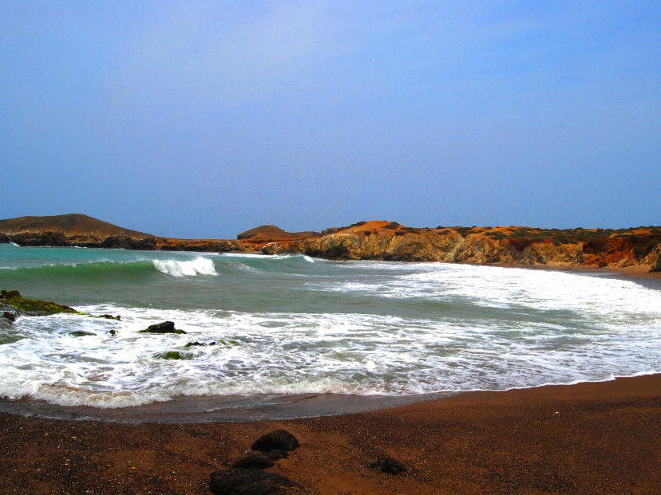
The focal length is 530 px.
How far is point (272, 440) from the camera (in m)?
4.031
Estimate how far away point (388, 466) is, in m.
3.714
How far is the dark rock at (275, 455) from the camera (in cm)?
388.6
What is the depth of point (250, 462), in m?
3.660
